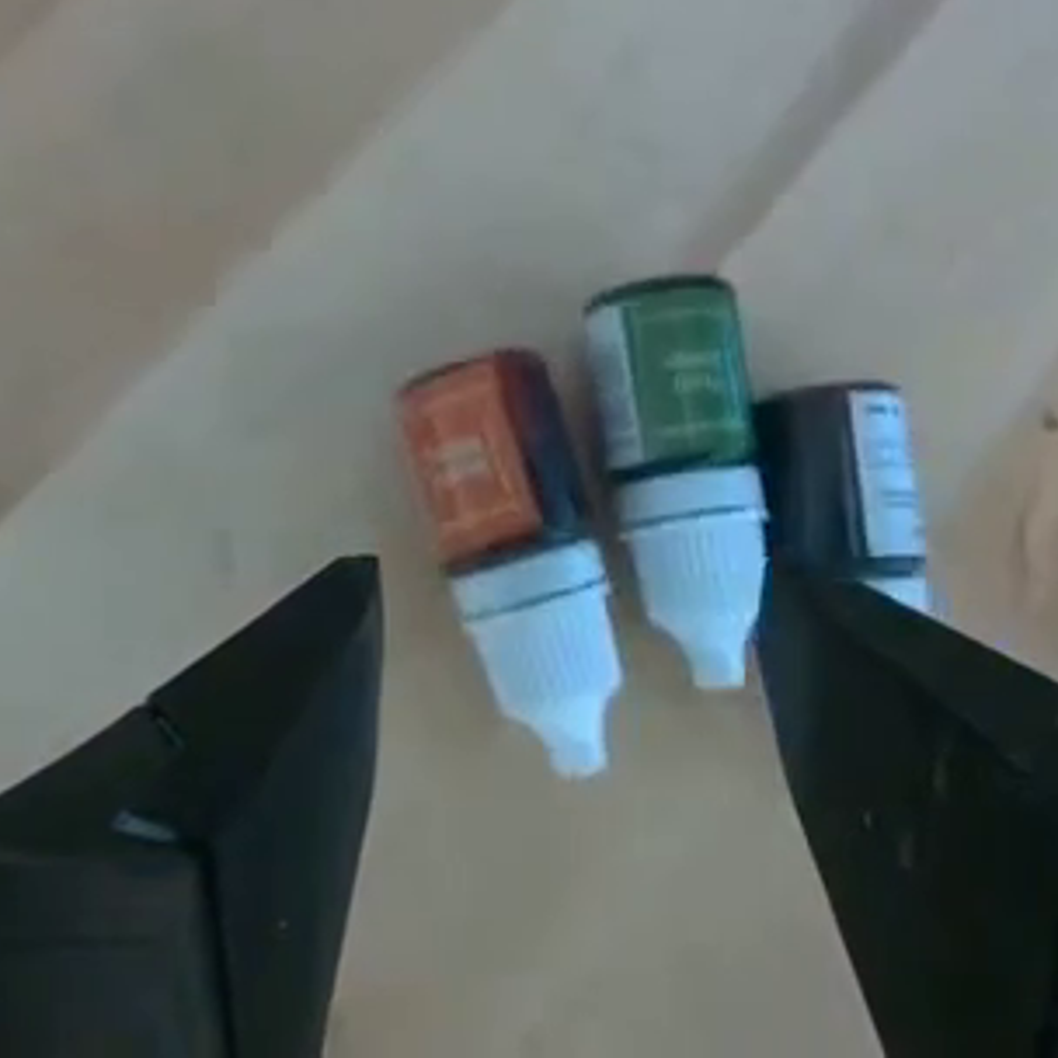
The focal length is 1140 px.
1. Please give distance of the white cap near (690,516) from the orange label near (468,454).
approx. 0.026 meters
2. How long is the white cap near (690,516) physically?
approx. 0.025 meters
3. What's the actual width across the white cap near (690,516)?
approx. 0.014 meters
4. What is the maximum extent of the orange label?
approx. 0.020 meters
